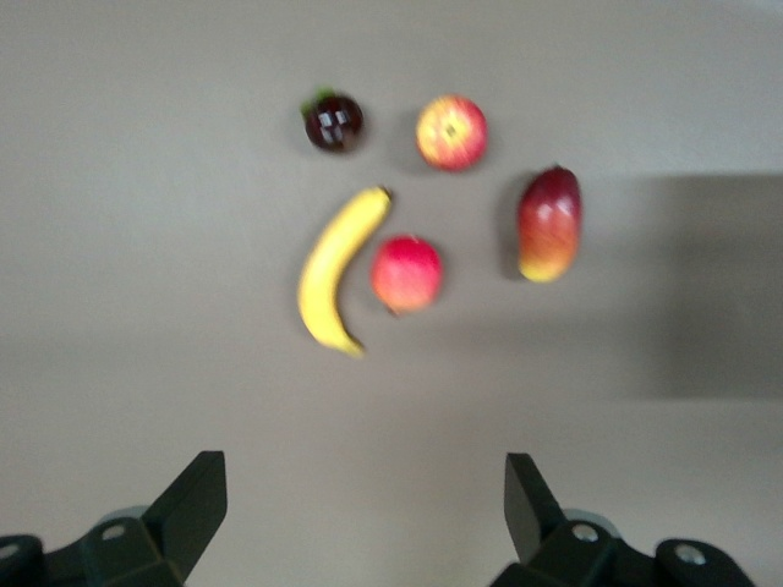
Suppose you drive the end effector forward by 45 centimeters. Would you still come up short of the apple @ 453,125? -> No.
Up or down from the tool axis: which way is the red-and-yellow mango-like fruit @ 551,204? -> Up.
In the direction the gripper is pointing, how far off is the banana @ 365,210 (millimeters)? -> Approx. 351 millimeters.
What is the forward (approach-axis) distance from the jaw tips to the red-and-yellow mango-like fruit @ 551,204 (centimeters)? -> Approx. 32.9 centimeters.
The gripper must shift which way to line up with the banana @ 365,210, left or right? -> Left.
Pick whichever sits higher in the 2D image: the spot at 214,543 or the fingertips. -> The fingertips.
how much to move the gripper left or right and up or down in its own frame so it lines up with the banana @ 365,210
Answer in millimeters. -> Left: 22 millimeters, then up: 125 millimeters.
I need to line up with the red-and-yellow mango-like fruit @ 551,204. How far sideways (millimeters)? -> Right: 168 millimeters.
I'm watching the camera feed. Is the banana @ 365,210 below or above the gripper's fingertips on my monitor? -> Above.
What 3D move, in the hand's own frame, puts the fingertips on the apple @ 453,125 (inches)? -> Right: 2.6 inches, then up: 8.0 inches, then forward: 12.1 inches.
